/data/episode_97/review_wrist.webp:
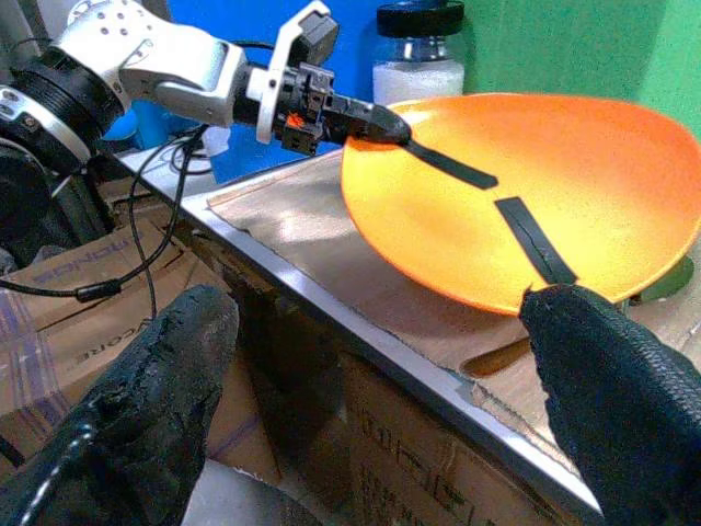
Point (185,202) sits 50.1 cm from the camera.
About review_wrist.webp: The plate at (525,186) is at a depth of 32.0 cm.
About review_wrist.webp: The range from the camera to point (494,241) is 28.8 cm.
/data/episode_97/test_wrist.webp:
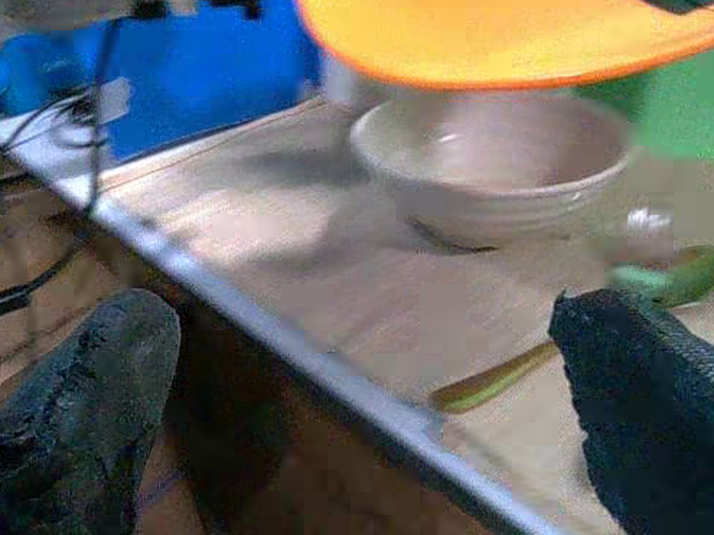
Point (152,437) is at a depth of 8.3 cm.
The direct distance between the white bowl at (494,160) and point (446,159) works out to 3.3 cm.
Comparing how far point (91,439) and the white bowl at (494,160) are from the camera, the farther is the white bowl at (494,160).
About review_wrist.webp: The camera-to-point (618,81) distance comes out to 43.4 cm.
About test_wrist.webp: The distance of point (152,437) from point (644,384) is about 6.7 cm.
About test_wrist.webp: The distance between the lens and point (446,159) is 42.0 cm.
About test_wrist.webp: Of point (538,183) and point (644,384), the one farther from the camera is point (538,183).
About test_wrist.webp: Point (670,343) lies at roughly 7.6 cm from the camera.
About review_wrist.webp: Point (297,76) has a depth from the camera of 32.1 cm.
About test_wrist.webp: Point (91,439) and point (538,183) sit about 37.9 cm from each other.
